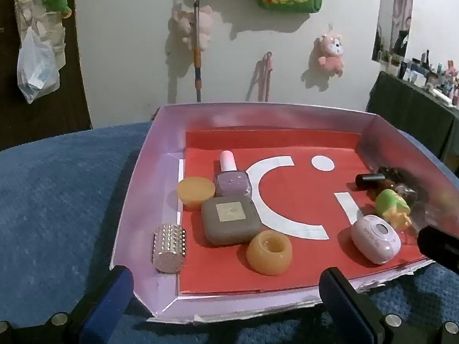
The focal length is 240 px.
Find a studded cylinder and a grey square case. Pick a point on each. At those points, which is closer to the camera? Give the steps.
Studded cylinder: pixel (169, 247), depth ≈ 16.4 cm
Grey square case: pixel (231, 220), depth ≈ 19.6 cm
Compare the depths: 16.4 < 19.6
Closer: studded cylinder
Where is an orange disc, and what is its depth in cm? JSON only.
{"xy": [195, 191], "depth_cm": 22.7}
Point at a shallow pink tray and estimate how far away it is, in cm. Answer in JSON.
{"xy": [145, 172], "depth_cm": 19.0}
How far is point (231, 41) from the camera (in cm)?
105.6
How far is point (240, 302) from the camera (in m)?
0.162
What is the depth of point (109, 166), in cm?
28.5
